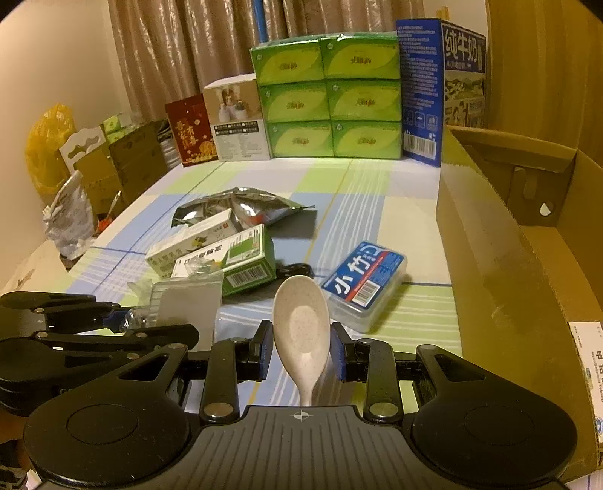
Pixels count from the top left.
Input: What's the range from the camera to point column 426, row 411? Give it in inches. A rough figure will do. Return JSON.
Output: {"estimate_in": 2}
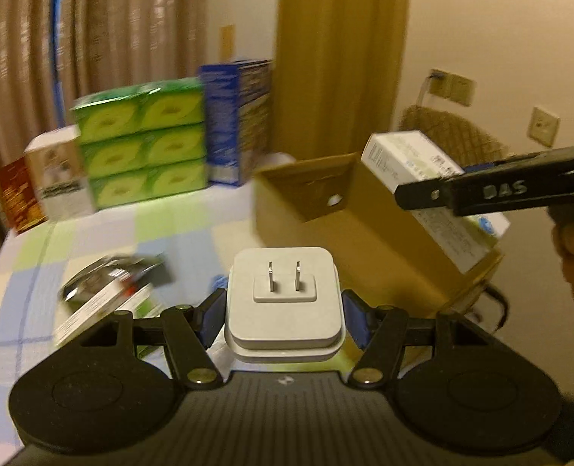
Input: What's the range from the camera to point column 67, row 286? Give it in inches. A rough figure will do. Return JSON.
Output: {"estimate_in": 12}
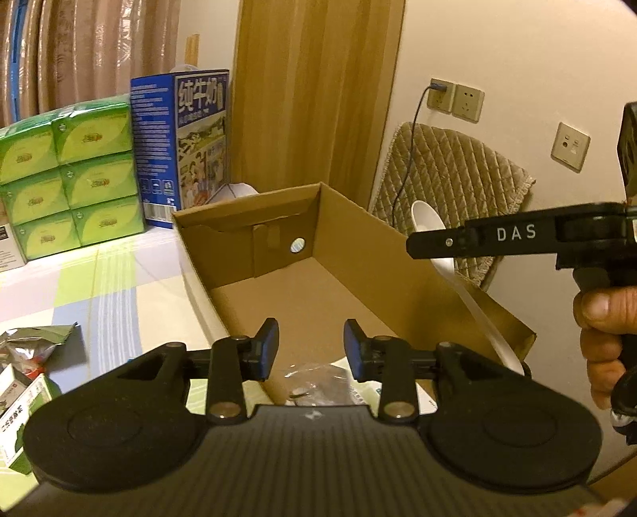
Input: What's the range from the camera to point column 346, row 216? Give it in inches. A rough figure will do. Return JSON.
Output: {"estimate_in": 15}
